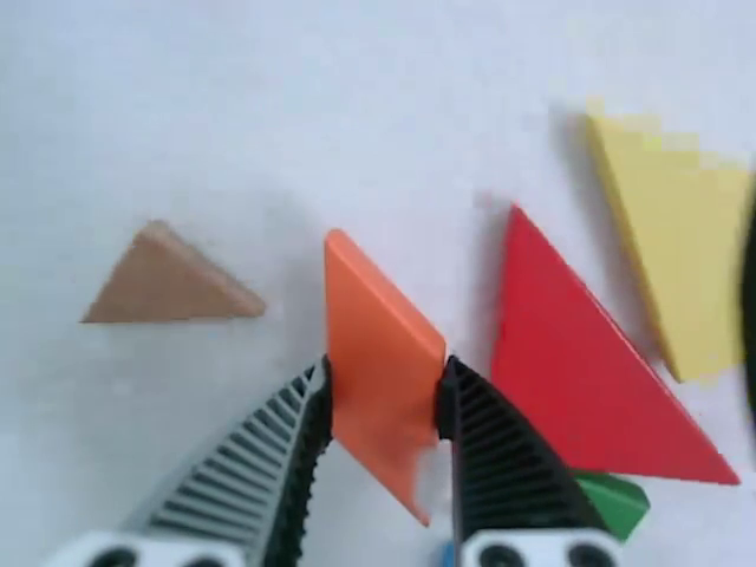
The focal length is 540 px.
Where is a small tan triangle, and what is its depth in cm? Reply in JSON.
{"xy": [165, 285], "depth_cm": 13.9}
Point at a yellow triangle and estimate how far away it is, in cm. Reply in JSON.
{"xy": [679, 248], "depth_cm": 12.2}
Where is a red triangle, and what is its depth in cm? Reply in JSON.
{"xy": [580, 366], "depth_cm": 13.4}
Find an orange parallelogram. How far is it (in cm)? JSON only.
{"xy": [379, 354], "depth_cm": 12.8}
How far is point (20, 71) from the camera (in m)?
0.13
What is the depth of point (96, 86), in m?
0.13
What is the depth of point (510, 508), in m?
0.09
